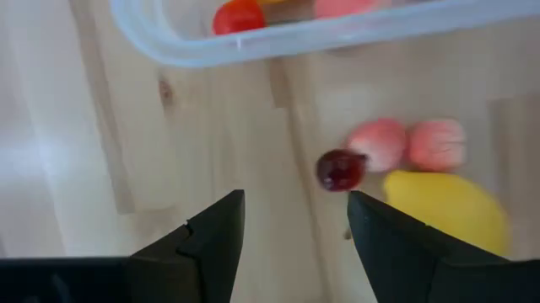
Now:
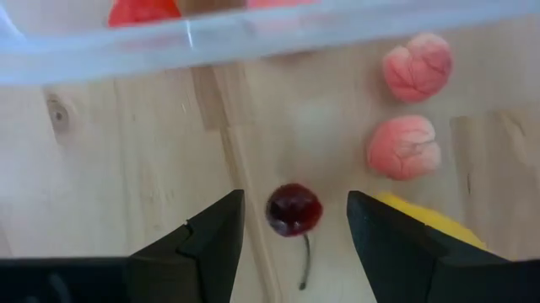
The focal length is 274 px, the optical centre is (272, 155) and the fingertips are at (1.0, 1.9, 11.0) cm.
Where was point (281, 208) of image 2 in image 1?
[328, 168]
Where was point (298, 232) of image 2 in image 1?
[342, 188]
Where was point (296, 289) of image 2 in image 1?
[342, 238]
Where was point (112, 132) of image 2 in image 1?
[204, 108]
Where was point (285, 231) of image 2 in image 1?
[331, 186]
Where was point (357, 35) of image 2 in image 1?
[402, 34]
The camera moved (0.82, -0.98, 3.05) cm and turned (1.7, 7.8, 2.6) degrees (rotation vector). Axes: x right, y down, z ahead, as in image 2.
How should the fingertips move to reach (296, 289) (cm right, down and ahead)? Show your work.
Same point in image 1: (342, 238)
Lens distortion: small
With the camera's turn undone = (342, 238) rotated by (-1.7, -7.8, -2.6) degrees = (308, 242)
Parallax in y = 242 - 289 = -47 px
Pixels from centre = 242 - 155 = 87 px
Depth = (focal length * move down - pixels from centre * move ahead) / parallax = (274 * (-0.98) - 87 * 3.05) / (-47) = (-268.52 - 265.35) / (-47) = -533.87 / (-47) = 11.4 cm
Right of the camera = (x - centre x) * depth / focal length = (296 - 272) * 11.4 / 274 = 1.0 cm
Down from the camera = (y - centre y) * depth / focal length = (289 - 155) * 11.4 / 274 = 5.6 cm
From the fingertips = (right, down, depth) - fingertips = (1.0, 5.6, 11.4) - (1.0, 1.9, 11.0) = (0.0, 3.7, 0.4) cm
If I closed now, would that point be between the fingertips? no
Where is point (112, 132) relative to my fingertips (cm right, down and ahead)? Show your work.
Same point in image 1: (204, 108)
Lens distortion: small
With the camera's turn undone = (204, 108) rotated by (-1.7, -7.8, -2.6) degrees = (161, 119)
Parallax in x = 161 - 112 = 49 px
Pixels from centre = 161 - 272 = -111 px
Depth = (focal length * move right - pixels from centre * move ahead) / parallax = (274 * 0.82 - (-111) * 3.05) / 49 = (224.68 - (-338.55)) / 49 = 563.23 / 49 = 11.5 cm
Right of the camera = (x - centre x) * depth / focal length = (112 - 272) * 11.5 / 274 = -6.7 cm
Down from the camera = (y - centre y) * depth / focal length = (132 - 155) * 11.5 / 274 = -1.0 cm
From the fingertips = (right, down, depth) - fingertips = (-6.7, -1.0, 11.5) - (1.0, 1.9, 11.0) = (-7.7, -2.9, 0.5) cm
If I closed now, would that point be between the fingertips? no
